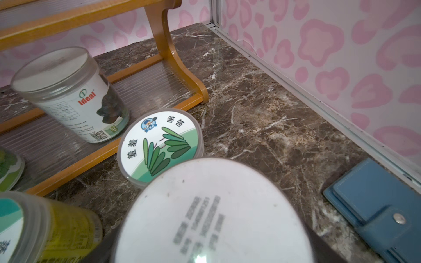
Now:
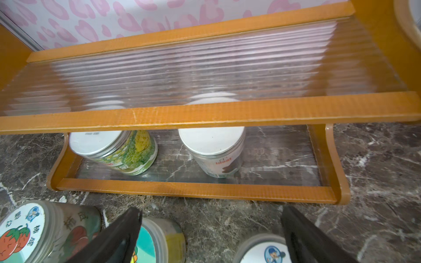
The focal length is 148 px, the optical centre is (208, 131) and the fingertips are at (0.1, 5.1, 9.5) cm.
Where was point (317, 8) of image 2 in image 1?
out of view
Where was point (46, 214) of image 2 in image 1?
out of view
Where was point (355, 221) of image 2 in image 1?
[222, 106]
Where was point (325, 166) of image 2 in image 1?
[189, 84]
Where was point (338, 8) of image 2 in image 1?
out of view
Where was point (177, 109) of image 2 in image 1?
out of view
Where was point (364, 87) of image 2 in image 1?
out of view
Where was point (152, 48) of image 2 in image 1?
out of view
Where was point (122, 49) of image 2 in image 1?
out of view
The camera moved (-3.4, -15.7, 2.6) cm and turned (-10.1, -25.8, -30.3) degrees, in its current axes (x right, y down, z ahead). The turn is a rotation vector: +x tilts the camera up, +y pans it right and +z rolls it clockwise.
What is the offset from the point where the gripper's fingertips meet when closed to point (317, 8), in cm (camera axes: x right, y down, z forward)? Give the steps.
Same point in image 1: out of view, so can't triangulate
Depth by eye ≈ 17.3 cm
Right of the camera ≈ 12.8 cm
Down from the camera ≈ -13.6 cm
Offset = (right, down, depth) - fingertips = (12.8, -13.6, 17.3) - (0.1, 5.1, 9.5) = (12.7, -18.7, 7.8) cm
Would the fingertips close on that exact spot? no
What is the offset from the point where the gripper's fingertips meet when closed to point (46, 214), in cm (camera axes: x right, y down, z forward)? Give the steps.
Same point in image 1: out of view, so can't triangulate
Depth by eye ≈ 19.4 cm
Right of the camera ≈ -21.5 cm
Down from the camera ≈ 10.1 cm
Offset = (right, down, depth) - fingertips = (-21.5, 10.1, 19.4) - (0.1, 5.1, 9.5) = (-21.6, 5.0, 9.9) cm
Would the fingertips close on that exact spot? no
